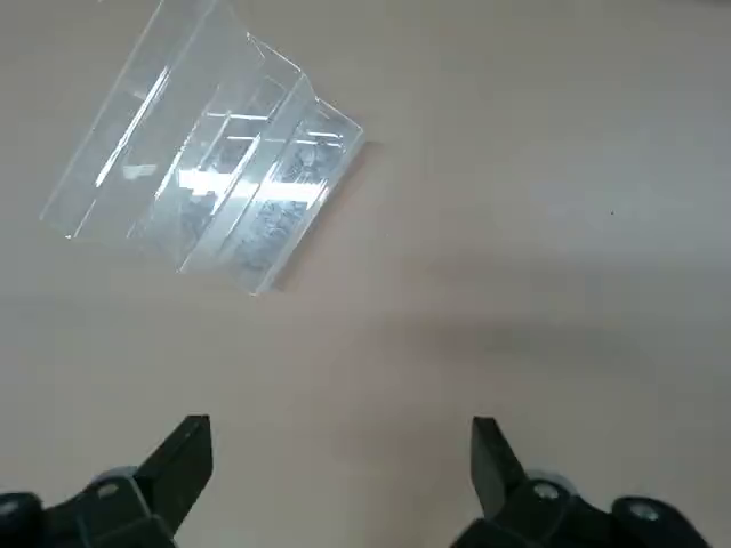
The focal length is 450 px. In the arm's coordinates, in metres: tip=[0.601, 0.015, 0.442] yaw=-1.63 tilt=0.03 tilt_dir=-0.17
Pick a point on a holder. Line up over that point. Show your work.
Holder: at (207, 194)
Going straight down, the gripper lands at: (366, 284)
Gap right in the image ≈ -0.166 m
Gap up in the image ≈ 0.109 m
Image right, in the arm's axes = (cos(yaw), sin(yaw)) = (cos(-1.63), sin(-1.63)) = (-0.059, -0.998)
Image up, in the arm's axes = (-sin(yaw), cos(yaw)) = (0.998, -0.059)
Move = gap right * image right + gap up * image up = -0.166 * (-0.059, -0.998) + 0.109 * (0.998, -0.059) = (0.119, 0.159) m
Target = tip + move = (0.601, 0.015) + (0.119, 0.159) = (0.720, 0.174) m
Distance to move = sqrt(0.119^2 + 0.159^2) = 0.199 m
Lined up to begin with (within 0.02 m)? 0.199 >= 0.02, so no
